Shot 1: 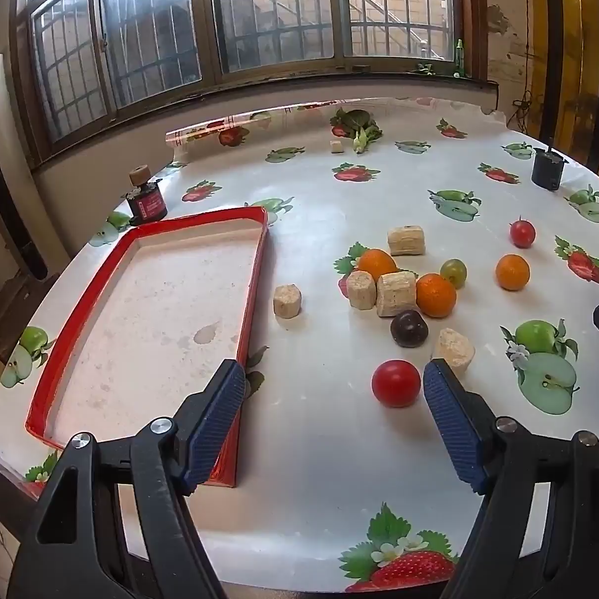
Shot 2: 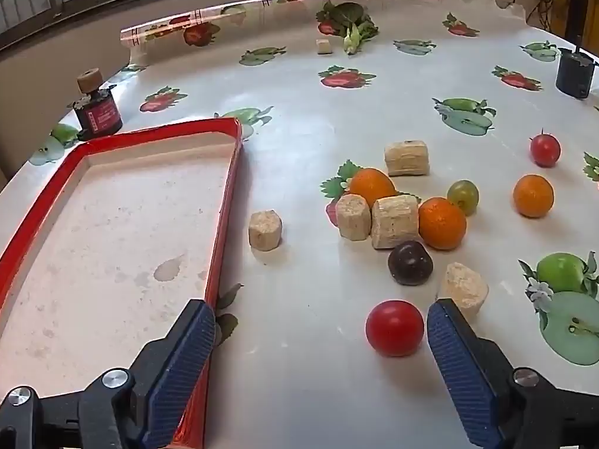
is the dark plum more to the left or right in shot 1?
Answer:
right
